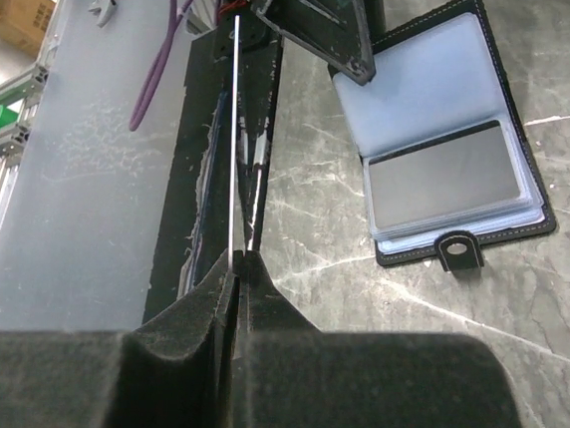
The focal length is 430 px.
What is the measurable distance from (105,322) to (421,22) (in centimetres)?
38.5

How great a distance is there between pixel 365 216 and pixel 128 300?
0.251 metres

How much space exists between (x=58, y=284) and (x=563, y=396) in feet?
1.622

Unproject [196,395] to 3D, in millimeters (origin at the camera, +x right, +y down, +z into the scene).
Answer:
(-10, 21, 49)

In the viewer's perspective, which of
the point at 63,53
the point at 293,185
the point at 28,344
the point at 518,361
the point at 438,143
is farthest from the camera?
the point at 63,53

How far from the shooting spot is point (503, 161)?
0.868ft

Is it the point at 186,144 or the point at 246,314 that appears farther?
the point at 186,144

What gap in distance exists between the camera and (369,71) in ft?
0.911

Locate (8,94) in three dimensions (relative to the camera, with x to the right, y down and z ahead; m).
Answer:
(-0.530, -0.229, 0.787)

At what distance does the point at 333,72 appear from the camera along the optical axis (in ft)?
1.053

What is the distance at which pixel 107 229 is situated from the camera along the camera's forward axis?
1.574ft

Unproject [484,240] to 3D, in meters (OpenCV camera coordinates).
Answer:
(0.118, 0.016, 0.263)

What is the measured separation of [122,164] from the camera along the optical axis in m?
0.507

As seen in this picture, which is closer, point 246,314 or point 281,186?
point 246,314

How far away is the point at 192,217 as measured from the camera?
0.405 metres

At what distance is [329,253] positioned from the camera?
322 mm

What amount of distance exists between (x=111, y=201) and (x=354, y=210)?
12.10 inches

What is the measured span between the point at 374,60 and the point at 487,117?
3.22 inches

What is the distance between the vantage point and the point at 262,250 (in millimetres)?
355

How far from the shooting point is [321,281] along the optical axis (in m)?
0.318

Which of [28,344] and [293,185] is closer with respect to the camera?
[28,344]

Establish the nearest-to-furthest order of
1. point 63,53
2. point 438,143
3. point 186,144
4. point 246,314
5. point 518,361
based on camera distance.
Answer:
point 246,314, point 518,361, point 438,143, point 186,144, point 63,53

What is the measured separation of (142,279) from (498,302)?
0.310 metres
